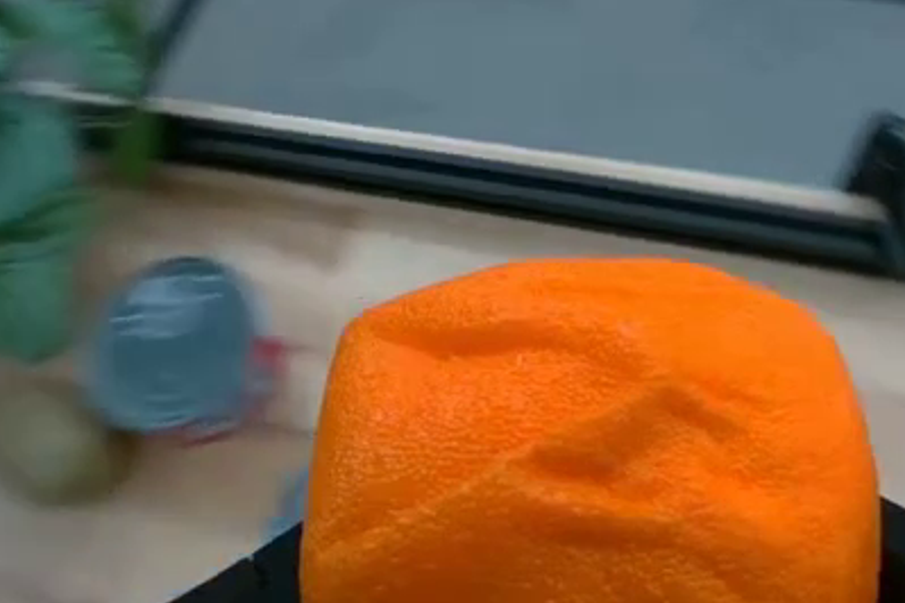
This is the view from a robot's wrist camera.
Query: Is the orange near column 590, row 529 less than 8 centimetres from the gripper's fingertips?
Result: yes
